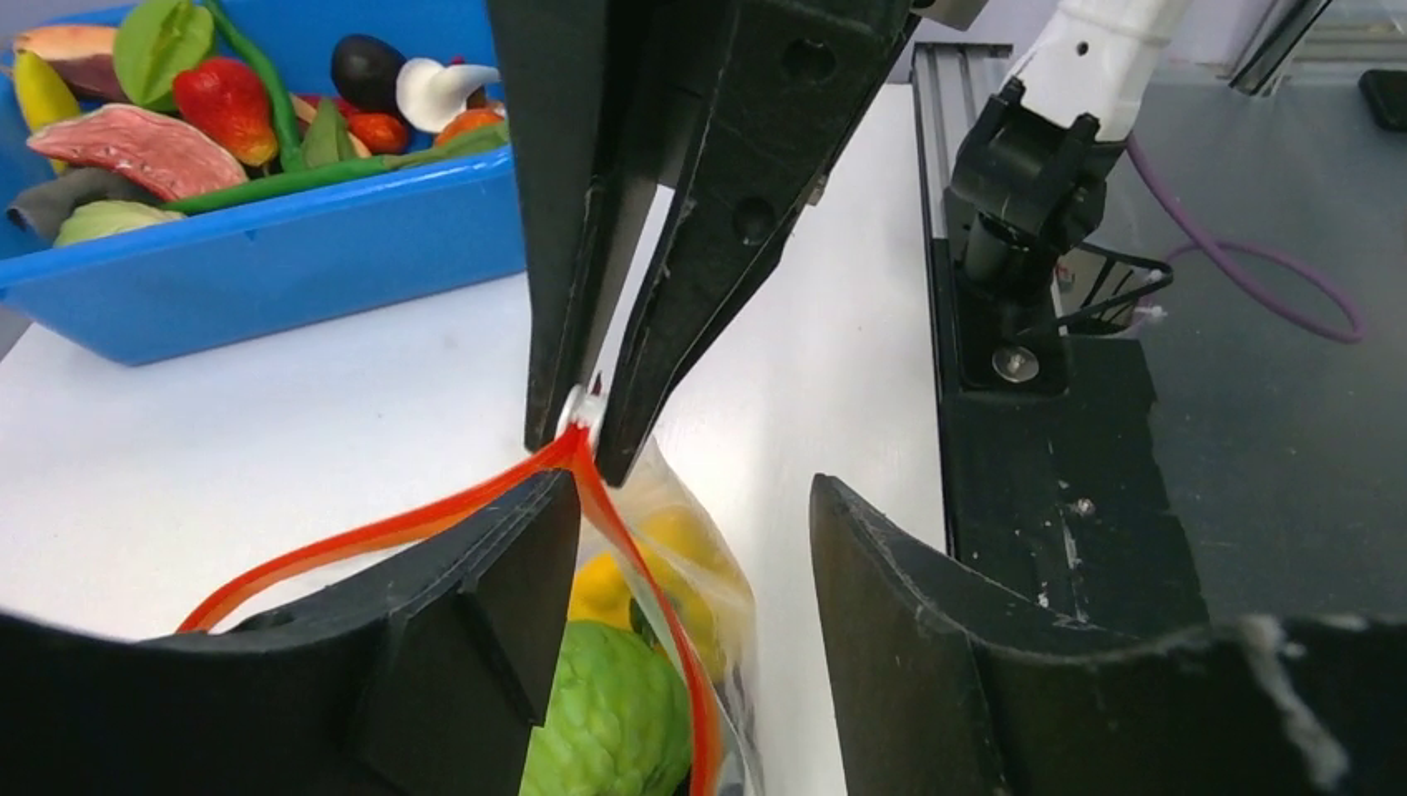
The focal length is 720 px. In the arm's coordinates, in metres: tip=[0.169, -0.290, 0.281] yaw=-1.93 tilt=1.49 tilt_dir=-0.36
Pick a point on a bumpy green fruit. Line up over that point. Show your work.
Bumpy green fruit: pixel (608, 750)
Going straight down, the gripper lands at: (743, 731)
Offset right in the picture ≈ -0.034 m
Offset up in the picture ≈ -0.034 m
Picture right, in the arm's axes = (cos(yaw), sin(yaw)) = (cos(-1.93), sin(-1.93)) = (-0.352, -0.936)
Picture up, in the arm's axes = (-sin(yaw), cos(yaw)) = (0.936, -0.352)
Move = offset right * picture right + offset up * picture up = -0.034 * (-0.352, -0.936) + (-0.034) * (0.936, -0.352) = (-0.020, 0.044) m
New position = tip + move = (0.169, -0.290) + (-0.020, 0.044) = (0.149, -0.246) m
Distance to move = sqrt((-0.020)^2 + 0.044^2) = 0.048 m
Lined up before the move (within 0.02 m)? 0.048 >= 0.02, so no
